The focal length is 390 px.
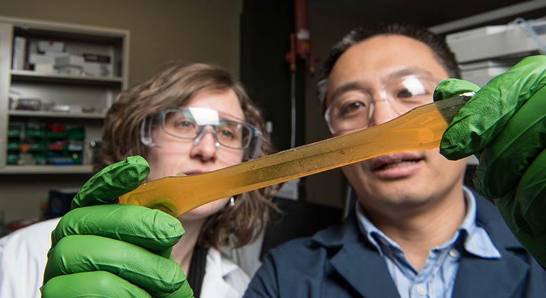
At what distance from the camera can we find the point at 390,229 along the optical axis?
125 cm

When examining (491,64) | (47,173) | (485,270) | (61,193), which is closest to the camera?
(485,270)

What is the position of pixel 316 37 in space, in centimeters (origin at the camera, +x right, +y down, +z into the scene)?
(53, -135, 477)

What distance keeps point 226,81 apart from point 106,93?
290cm

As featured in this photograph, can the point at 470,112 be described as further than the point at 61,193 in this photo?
No

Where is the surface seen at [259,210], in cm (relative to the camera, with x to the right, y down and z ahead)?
(-6, 26, 167)

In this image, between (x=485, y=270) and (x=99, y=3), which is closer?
(x=485, y=270)

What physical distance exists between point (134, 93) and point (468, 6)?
15.6 ft

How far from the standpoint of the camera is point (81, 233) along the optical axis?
2.38 feet

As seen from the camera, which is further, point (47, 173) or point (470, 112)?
point (47, 173)

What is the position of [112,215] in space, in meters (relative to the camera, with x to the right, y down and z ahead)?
(-0.29, 0.12, 0.71)

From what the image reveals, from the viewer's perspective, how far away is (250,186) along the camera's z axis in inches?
25.2

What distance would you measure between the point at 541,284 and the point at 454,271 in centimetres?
21

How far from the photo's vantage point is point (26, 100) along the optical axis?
11.2 ft

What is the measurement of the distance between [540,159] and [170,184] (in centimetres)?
59

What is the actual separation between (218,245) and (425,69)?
97 centimetres

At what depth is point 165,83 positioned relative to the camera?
1374mm

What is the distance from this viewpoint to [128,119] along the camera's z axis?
4.42 ft

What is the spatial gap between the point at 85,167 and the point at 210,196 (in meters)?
3.32

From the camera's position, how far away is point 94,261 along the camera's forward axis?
689 mm

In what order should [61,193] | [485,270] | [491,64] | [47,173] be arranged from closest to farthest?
[485,270], [491,64], [61,193], [47,173]

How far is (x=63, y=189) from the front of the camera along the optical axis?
3.80m

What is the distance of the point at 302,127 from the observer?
3438 mm
